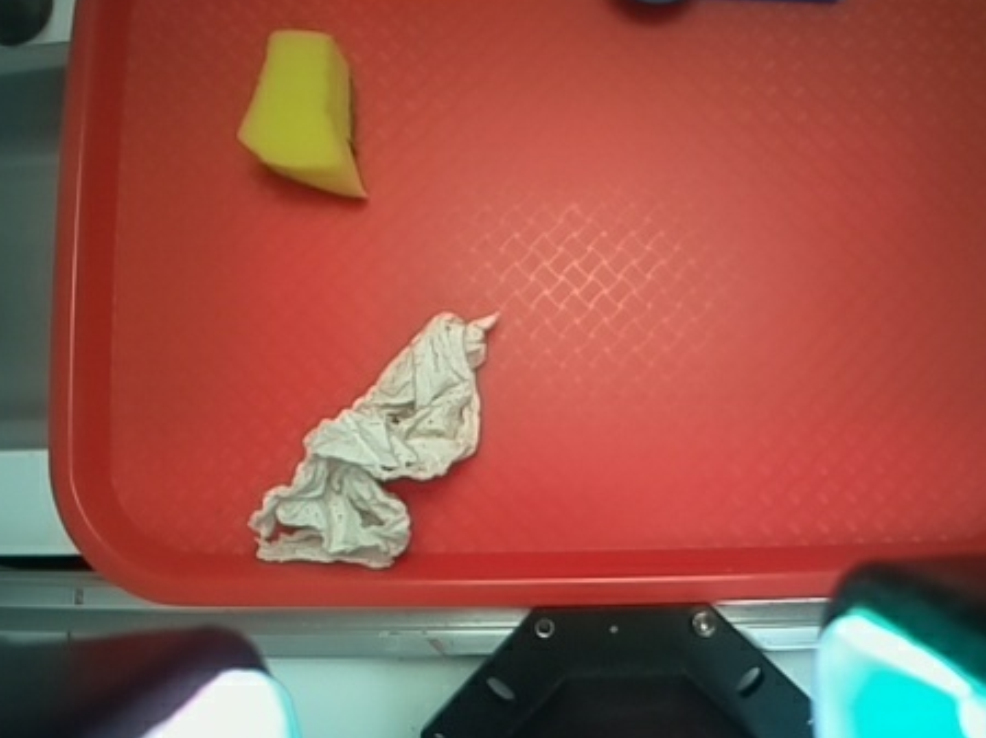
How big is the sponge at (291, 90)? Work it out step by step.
True span: about 5.8 cm
Opposite edges: (284, 30), (303, 182)
Apparent span = sqrt((303 - 284)^2 + (182 - 30)^2) = 153 px
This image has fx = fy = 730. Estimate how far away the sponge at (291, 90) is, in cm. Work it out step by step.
Depth = focal length * true span / apparent span = 730 * 5.8 / 153 = 27.7 cm
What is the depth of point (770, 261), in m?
0.29
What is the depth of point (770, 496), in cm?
28.4
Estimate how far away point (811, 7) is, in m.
0.30
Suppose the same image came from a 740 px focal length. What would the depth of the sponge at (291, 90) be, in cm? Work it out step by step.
Depth = focal length * true span / apparent span = 740 * 5.8 / 153 = 28.1 cm
